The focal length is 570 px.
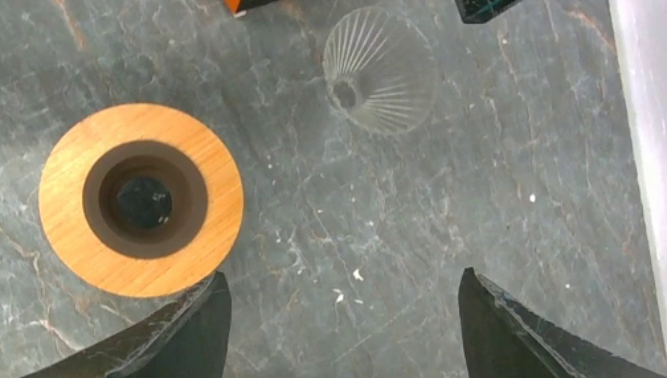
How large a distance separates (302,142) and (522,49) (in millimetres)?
256

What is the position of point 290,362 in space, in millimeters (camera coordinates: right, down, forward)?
(-35, 142, 460)

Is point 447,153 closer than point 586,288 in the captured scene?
Yes

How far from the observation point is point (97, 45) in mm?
433

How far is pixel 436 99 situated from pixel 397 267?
16.1 cm

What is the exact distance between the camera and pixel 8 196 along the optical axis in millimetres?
402

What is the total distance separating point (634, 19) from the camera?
628 millimetres

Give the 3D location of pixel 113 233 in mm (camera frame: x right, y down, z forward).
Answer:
(-110, 23, 289)

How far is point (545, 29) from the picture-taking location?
0.591m

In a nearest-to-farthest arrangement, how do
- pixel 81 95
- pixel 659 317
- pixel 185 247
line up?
1. pixel 185 247
2. pixel 81 95
3. pixel 659 317

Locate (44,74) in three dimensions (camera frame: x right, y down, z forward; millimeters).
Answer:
(-206, -81, 418)

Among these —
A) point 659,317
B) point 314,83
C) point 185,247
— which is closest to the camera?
point 185,247

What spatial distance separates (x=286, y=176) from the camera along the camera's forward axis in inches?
18.70

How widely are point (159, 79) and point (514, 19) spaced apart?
351mm

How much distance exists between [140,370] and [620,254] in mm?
616

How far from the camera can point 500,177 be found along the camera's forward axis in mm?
553

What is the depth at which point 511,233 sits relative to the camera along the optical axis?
0.551 meters

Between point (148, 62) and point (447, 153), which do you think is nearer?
point (148, 62)

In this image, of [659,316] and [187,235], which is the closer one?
[187,235]

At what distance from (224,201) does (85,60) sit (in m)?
0.199

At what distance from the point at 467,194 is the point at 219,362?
17.14 inches

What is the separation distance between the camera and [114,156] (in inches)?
11.49

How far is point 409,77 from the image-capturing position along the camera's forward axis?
52.4 cm
